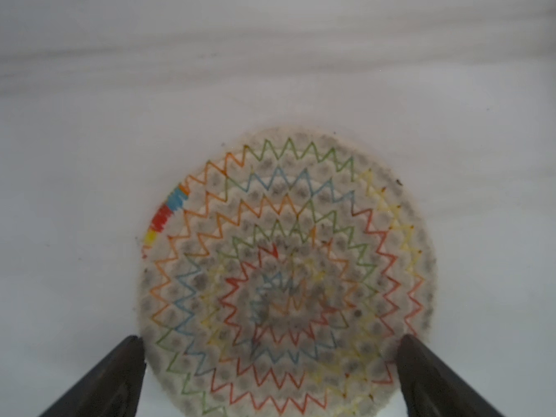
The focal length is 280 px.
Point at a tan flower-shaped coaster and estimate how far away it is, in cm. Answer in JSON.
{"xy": [287, 287], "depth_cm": 9.4}
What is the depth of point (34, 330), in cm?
9.6
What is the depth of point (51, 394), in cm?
9.8
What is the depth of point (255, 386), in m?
0.097
